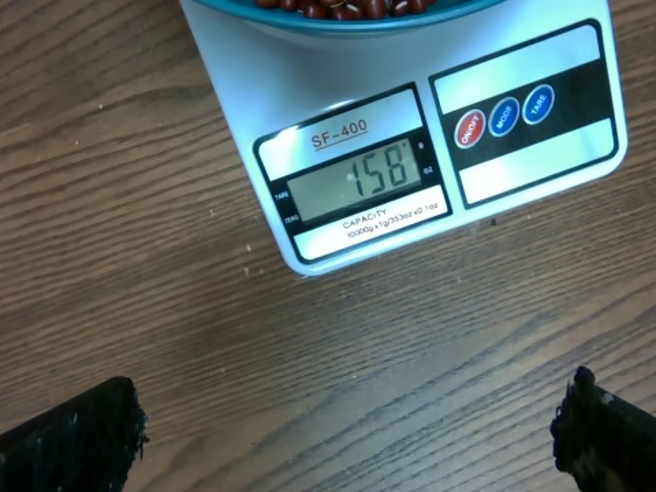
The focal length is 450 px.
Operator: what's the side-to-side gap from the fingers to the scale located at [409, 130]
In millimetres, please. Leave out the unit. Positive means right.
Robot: 21
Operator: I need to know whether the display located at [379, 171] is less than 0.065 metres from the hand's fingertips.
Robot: no
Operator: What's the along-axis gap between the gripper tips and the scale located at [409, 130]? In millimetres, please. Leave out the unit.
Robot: 108
